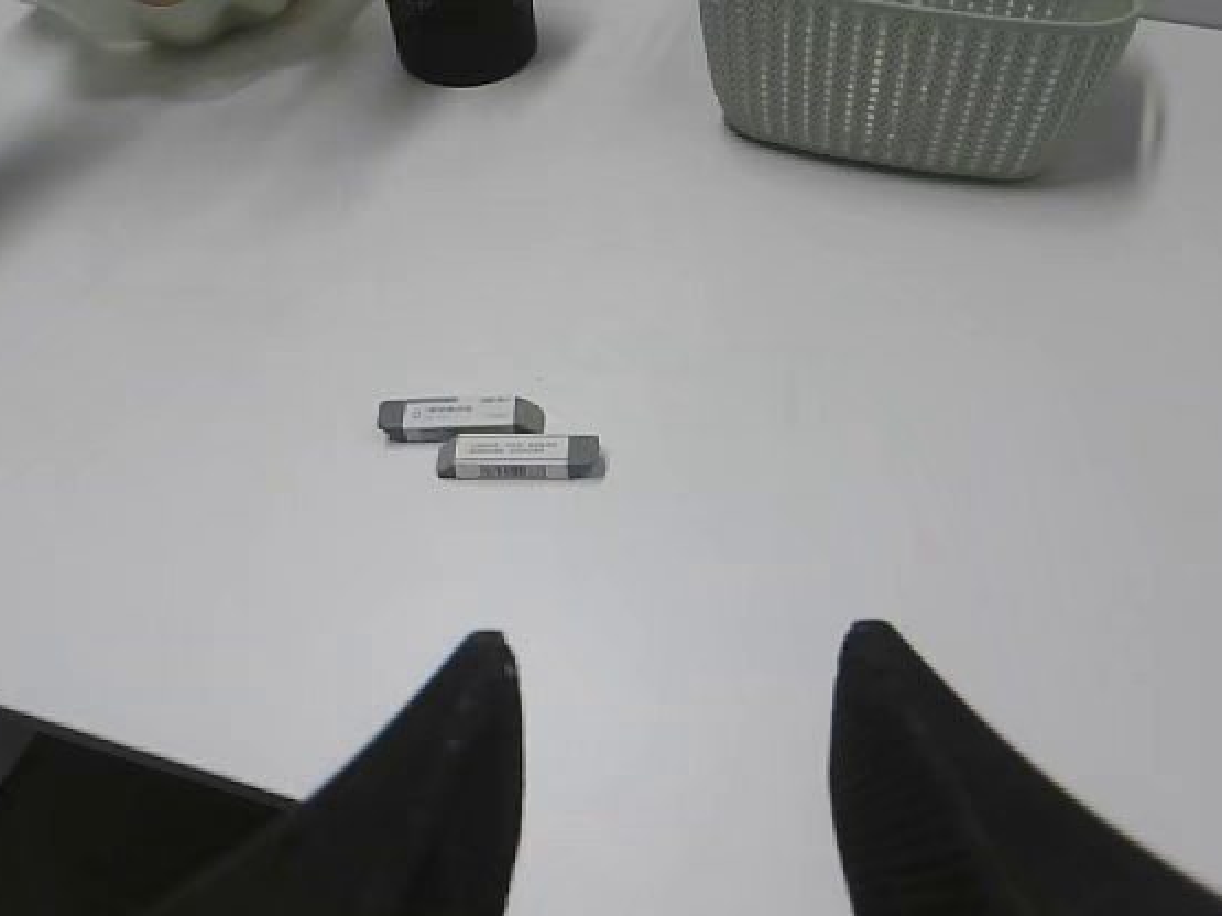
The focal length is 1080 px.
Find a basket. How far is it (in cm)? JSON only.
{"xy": [941, 86], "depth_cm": 48.1}
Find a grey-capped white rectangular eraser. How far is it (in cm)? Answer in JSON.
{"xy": [432, 417], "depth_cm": 42.6}
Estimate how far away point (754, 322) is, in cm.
46.8
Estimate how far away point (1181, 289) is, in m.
0.478
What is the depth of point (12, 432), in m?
0.436
